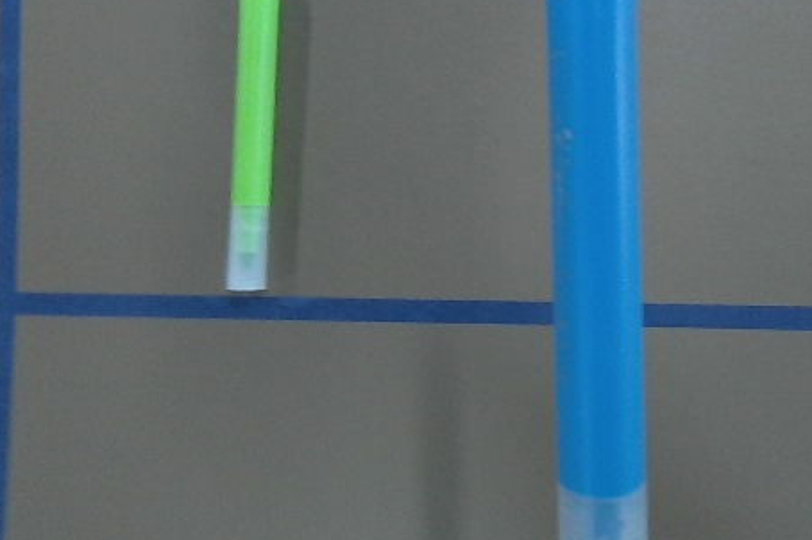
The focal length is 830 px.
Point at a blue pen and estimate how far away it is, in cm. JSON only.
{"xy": [592, 18], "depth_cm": 12.5}
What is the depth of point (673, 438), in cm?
35.4
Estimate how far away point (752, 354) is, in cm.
35.5
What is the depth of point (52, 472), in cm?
35.4
